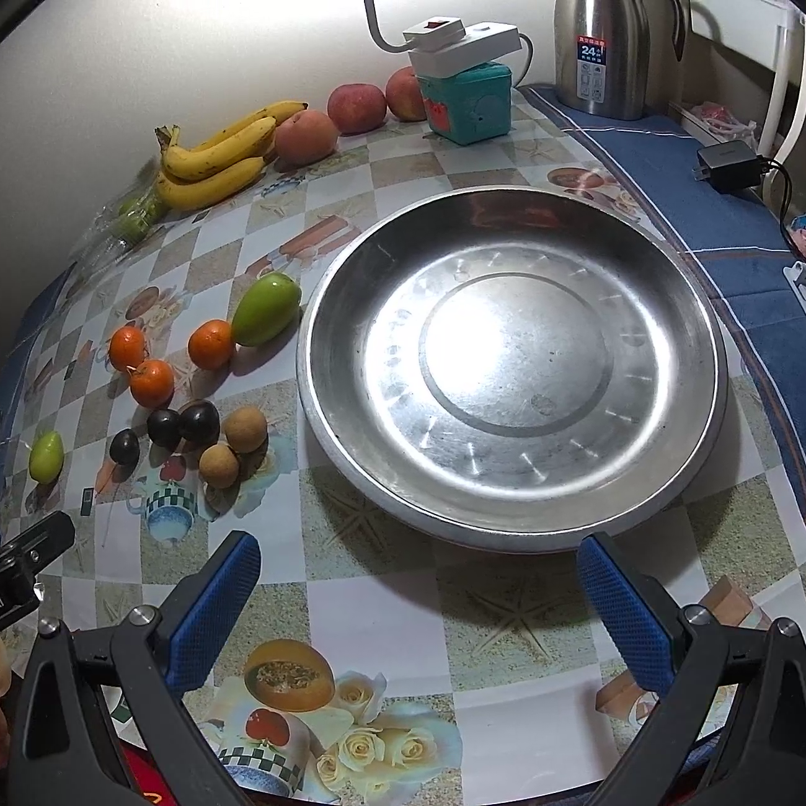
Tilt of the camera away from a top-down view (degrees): 29
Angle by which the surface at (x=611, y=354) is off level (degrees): 2
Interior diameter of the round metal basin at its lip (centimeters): 22.3
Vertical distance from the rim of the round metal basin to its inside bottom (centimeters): 3.1
